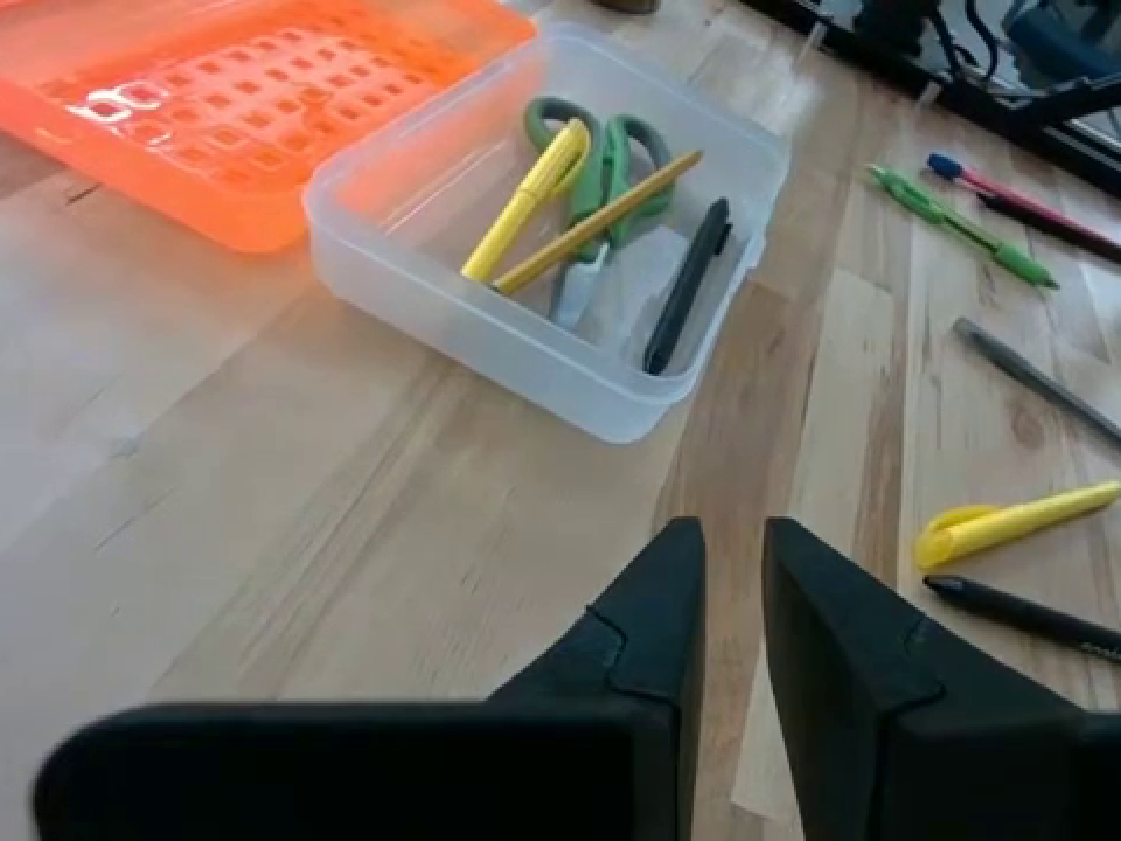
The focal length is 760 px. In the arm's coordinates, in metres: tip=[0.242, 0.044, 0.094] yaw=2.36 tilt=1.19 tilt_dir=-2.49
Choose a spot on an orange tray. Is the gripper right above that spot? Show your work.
Orange tray: pixel (197, 117)
Spot straight below the gripper: (572, 811)
Offset right in the picture ~ -0.173 m
Offset up in the picture ~ 0.214 m
Picture right, in the arm's axes = (cos(yaw), sin(yaw)) = (cos(2.36), sin(2.36)) = (-0.710, 0.704)
Picture up, in the arm's axes = (-sin(yaw), cos(yaw)) = (-0.704, -0.710)
Move = offset right * picture right + offset up * picture up = -0.173 * (-0.710, 0.704) + 0.214 * (-0.704, -0.710) = (-0.028, -0.274) m
Goal = tip + move = (0.242, 0.044) + (-0.028, -0.274) = (0.214, -0.230) m
Distance to move = sqrt((-0.028)**2 + (-0.274)**2) = 0.275 m
Lined up (within 0.02 m)? 0.275 >= 0.02, so no
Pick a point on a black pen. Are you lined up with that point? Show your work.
Black pen: pixel (965, 594)
Spot straight below the gripper: (572, 811)
Offset right in the picture ~ 0.129 m
Offset up in the picture ~ 0.086 m
Picture right, in the arm's axes = (cos(yaw), sin(yaw)) = (cos(2.36), sin(2.36)) = (-0.710, 0.704)
Picture up, in the arm's axes = (-sin(yaw), cos(yaw)) = (-0.704, -0.710)
Move = offset right * picture right + offset up * picture up = 0.129 * (-0.710, 0.704) + 0.086 * (-0.704, -0.710) = (-0.152, 0.030) m
Goal = tip + move = (0.242, 0.044) + (-0.152, 0.030) = (0.090, 0.074) m
Distance to move = sqrt((-0.152)**2 + 0.030**2) = 0.155 m
Lined up (within 0.02 m)? 0.155 >= 0.02, so no
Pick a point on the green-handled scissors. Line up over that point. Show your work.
Green-handled scissors: pixel (608, 178)
Spot straight below the gripper: (572, 811)
Offset right in the picture ~ -0.019 m (measured parallel to the ground, though from here the point appears right of the landing spot)
Offset up in the picture ~ 0.257 m
Picture right, in the arm's axes = (cos(yaw), sin(yaw)) = (cos(2.36), sin(2.36)) = (-0.710, 0.704)
Picture up, in the arm's axes = (-sin(yaw), cos(yaw)) = (-0.704, -0.710)
Move = offset right * picture right + offset up * picture up = -0.019 * (-0.710, 0.704) + 0.257 * (-0.704, -0.710) = (-0.167, -0.196) m
Goal = tip + move = (0.242, 0.044) + (-0.167, -0.196) = (0.075, -0.152) m
Distance to move = sqrt((-0.167)**2 + (-0.196)**2) = 0.257 m
Already lined up (within 0.02 m)? 0.257 >= 0.02, so no
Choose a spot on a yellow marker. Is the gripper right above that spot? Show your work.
Yellow marker: pixel (965, 529)
Spot straight below the gripper: (572, 811)
Offset right in the picture ~ 0.133 m
Offset up in the picture ~ 0.111 m
Picture right, in the arm's axes = (cos(yaw), sin(yaw)) = (cos(2.36), sin(2.36)) = (-0.710, 0.704)
Picture up, in the arm's axes = (-sin(yaw), cos(yaw)) = (-0.704, -0.710)
Move = offset right * picture right + offset up * picture up = 0.133 * (-0.710, 0.704) + 0.111 * (-0.704, -0.710) = (-0.173, 0.015) m
Goal = tip + move = (0.242, 0.044) + (-0.173, 0.015) = (0.069, 0.059) m
Distance to move = sqrt((-0.173)**2 + 0.015**2) = 0.174 m
Lined up (within 0.02 m)? 0.174 >= 0.02, so no
